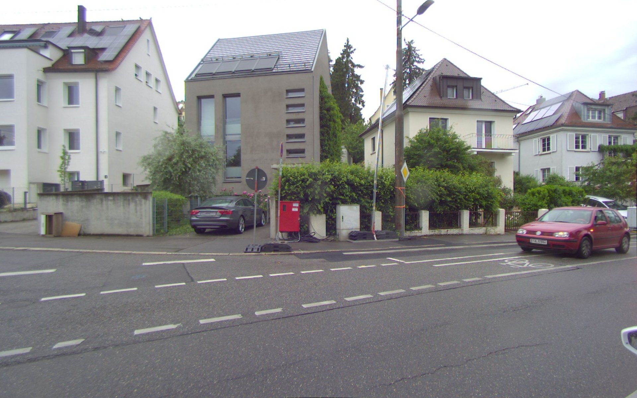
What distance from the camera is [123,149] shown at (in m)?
23.6

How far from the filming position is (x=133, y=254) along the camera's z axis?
795cm

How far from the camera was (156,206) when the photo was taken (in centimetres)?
1239

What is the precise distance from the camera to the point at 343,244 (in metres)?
11.5

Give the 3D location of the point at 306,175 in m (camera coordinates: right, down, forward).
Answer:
(-0.50, -0.85, 11.35)

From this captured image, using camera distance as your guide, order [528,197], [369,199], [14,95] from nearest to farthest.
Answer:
1. [369,199]
2. [528,197]
3. [14,95]

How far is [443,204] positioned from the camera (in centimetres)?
1398

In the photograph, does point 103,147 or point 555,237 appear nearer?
point 555,237

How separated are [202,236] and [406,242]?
22.7 feet

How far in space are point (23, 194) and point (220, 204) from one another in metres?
17.2

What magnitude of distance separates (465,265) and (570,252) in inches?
188

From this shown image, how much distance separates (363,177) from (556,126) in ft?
94.5

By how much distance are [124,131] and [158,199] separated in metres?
14.7

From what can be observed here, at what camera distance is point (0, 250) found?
25.8 ft

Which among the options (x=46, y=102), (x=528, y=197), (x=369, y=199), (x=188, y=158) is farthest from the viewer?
(x=46, y=102)

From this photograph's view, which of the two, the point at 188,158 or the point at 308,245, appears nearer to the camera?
the point at 308,245

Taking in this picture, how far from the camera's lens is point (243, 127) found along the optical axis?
1896 centimetres

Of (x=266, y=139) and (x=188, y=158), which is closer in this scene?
(x=188, y=158)

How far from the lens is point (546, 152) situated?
1277 inches

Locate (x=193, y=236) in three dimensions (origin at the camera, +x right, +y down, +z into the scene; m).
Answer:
(-4.37, 1.16, 11.17)

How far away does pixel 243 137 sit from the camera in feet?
62.3

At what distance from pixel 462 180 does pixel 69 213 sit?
1574 cm

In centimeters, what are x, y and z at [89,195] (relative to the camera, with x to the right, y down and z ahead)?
(-827, -20, 1168)
